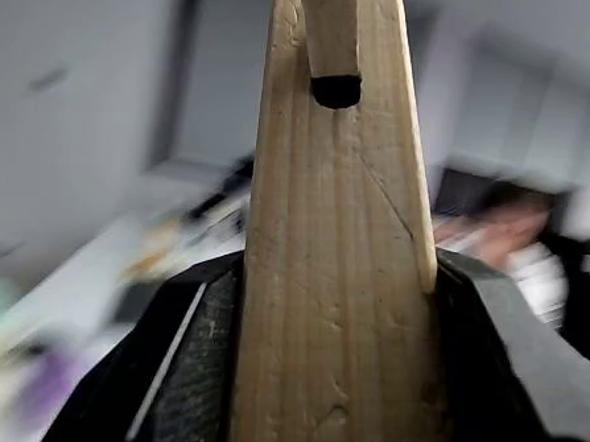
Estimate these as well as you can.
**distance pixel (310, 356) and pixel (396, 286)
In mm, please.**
21 millimetres

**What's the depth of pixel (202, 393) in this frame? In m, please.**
0.066 metres

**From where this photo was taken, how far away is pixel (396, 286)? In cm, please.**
7.7 centimetres

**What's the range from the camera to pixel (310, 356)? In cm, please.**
7.5 centimetres

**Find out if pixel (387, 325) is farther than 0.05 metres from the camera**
yes

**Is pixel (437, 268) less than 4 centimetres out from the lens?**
no

